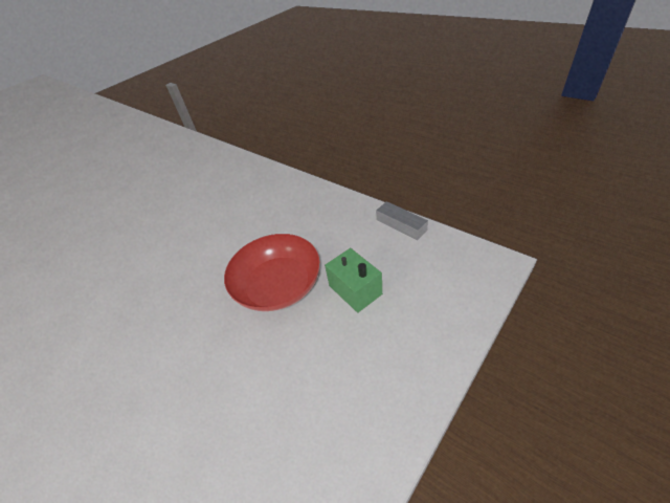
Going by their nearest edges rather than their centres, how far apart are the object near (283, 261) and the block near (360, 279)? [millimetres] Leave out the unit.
10
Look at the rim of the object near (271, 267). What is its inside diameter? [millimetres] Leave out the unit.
143
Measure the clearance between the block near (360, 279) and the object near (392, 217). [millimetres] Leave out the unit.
111
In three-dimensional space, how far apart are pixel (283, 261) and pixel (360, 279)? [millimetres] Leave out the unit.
159
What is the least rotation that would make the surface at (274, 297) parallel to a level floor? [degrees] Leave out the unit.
0
